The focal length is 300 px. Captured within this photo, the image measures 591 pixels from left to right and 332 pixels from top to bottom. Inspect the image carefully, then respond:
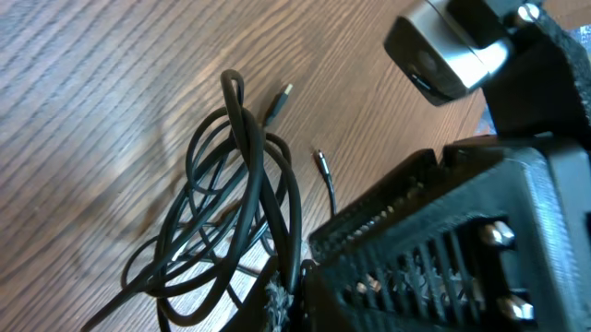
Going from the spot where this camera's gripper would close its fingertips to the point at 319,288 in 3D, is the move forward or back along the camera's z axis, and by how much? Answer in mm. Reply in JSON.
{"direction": "back", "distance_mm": 23}

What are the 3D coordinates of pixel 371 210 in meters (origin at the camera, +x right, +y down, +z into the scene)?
(0.036, 0.021, 0.144)

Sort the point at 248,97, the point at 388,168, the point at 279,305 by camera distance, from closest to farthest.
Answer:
the point at 279,305, the point at 248,97, the point at 388,168

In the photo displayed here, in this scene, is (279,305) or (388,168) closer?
(279,305)

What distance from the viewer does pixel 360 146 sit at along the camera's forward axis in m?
0.386

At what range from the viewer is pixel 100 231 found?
219 millimetres

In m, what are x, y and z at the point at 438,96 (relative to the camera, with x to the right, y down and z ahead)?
(0.060, -0.030, 0.126)

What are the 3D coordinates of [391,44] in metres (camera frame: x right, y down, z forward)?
(0.042, -0.054, 0.132)

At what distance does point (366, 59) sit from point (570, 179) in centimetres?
34.0

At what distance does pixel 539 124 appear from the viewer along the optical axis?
10.7 centimetres

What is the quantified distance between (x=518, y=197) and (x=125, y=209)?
9.56 inches

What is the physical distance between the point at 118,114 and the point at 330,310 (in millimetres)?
222

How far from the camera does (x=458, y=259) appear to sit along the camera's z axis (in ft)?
0.286

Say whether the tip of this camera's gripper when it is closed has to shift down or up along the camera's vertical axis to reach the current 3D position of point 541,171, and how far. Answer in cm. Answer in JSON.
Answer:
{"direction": "up", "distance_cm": 3.2}

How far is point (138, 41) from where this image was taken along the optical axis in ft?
0.742

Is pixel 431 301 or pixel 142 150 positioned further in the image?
pixel 142 150

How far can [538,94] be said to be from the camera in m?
0.104

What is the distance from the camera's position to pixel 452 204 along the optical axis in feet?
0.274

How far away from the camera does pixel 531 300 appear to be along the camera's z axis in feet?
0.261

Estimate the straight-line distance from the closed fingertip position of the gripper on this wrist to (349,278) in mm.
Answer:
18

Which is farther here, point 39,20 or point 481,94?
point 481,94

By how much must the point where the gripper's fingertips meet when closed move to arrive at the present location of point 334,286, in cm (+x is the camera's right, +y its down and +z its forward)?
(1.3, 0.5, 0.2)

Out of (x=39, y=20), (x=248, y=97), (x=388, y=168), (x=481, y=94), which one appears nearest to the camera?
(x=39, y=20)

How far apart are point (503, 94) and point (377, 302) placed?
9.5 centimetres

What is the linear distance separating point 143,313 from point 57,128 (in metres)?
0.154

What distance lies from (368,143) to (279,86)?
15.3cm

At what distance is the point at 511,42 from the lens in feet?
0.332
